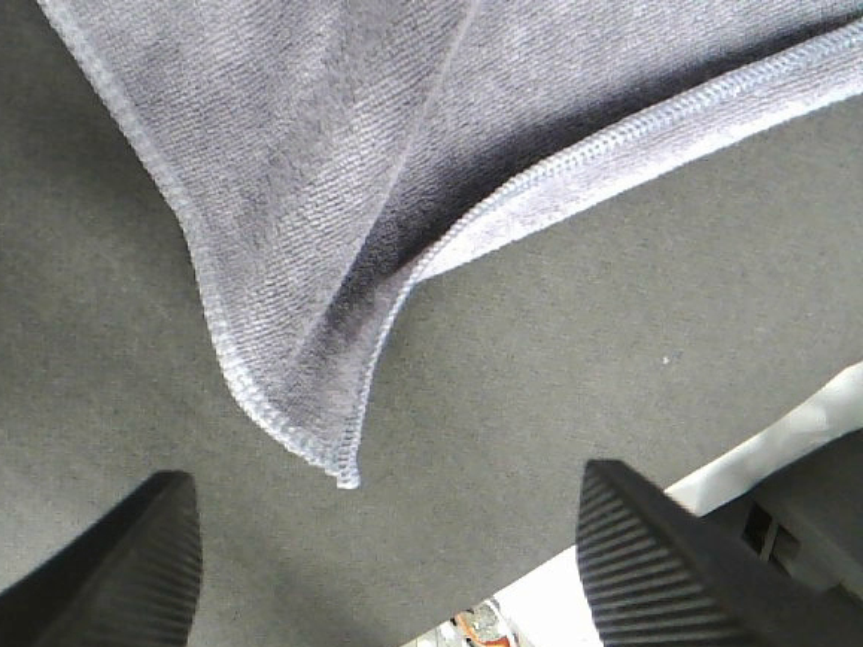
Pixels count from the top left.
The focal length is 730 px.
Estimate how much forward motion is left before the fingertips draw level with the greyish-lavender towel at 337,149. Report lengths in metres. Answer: approximately 0.082 m
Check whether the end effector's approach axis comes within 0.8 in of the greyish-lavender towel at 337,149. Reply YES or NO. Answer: NO
